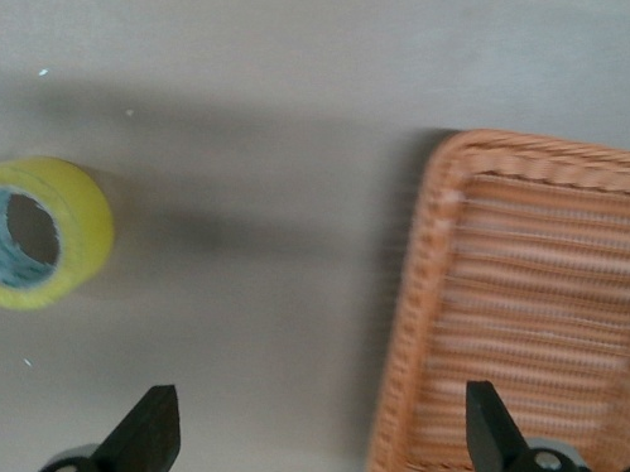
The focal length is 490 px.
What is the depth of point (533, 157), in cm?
32.3
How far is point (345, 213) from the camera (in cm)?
38.3
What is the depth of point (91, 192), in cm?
37.9
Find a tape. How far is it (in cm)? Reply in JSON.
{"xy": [14, 278], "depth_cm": 37.7}
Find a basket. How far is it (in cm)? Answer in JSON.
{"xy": [577, 275], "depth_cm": 39.2}
